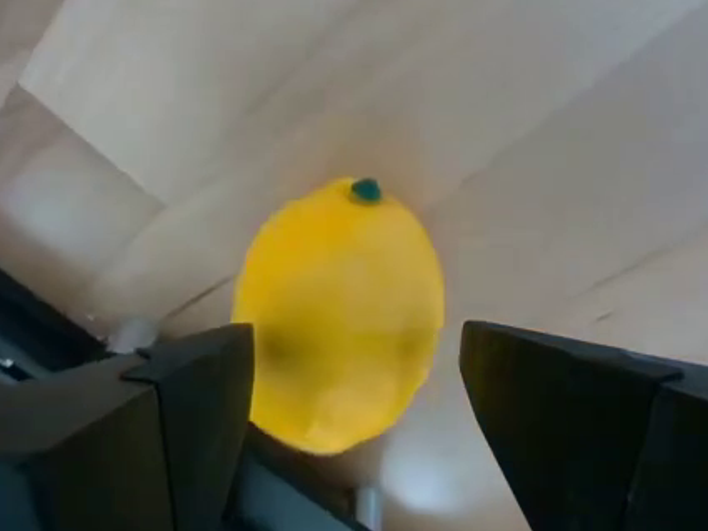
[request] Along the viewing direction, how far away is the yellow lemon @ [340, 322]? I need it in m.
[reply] 0.110
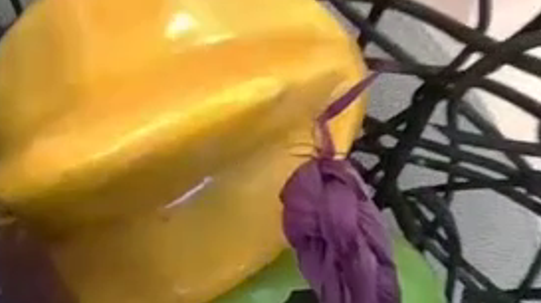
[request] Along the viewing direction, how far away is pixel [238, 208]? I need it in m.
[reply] 0.130
